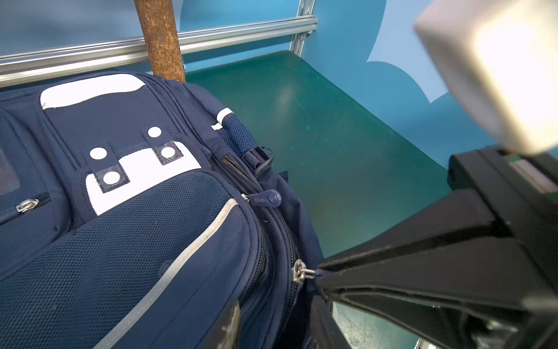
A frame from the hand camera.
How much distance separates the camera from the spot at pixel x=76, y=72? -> Its depth is about 33.2 cm.
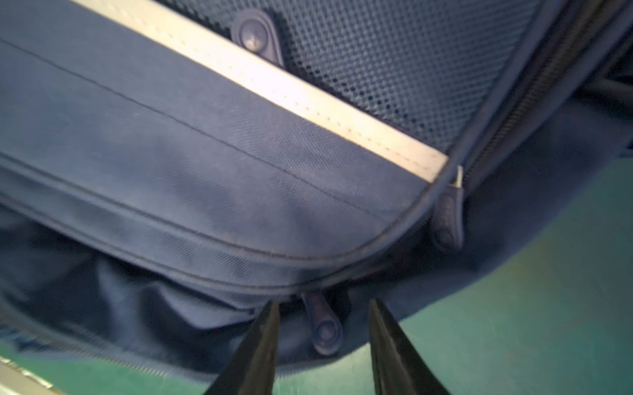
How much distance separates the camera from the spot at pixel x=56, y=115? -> Its depth is about 8.0 cm.
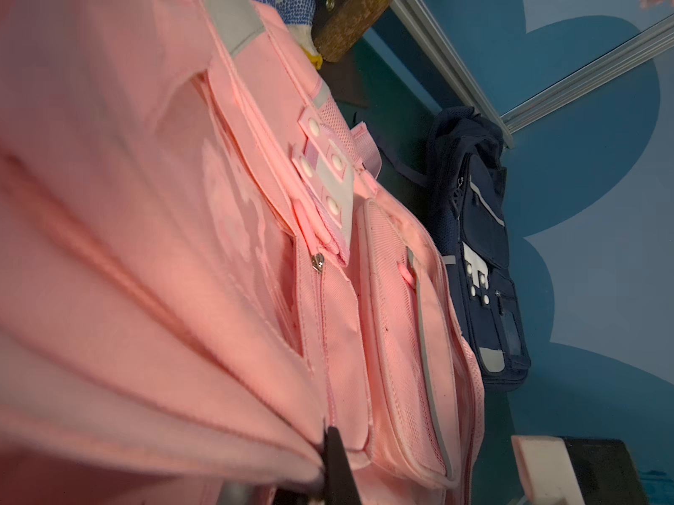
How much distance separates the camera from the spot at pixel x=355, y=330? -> Its depth is about 17.3 cm.
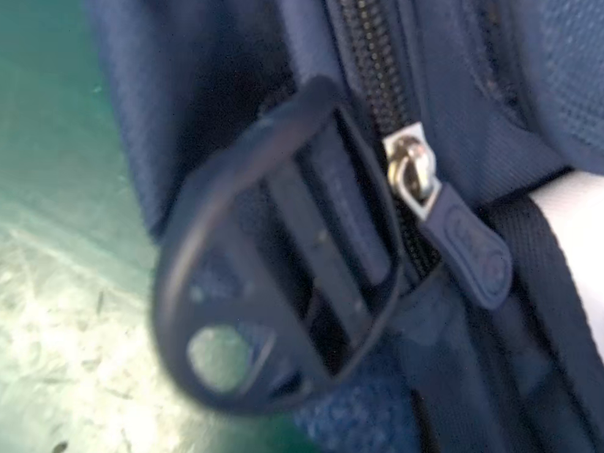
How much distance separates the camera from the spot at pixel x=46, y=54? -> Its depth is about 12.6 cm.
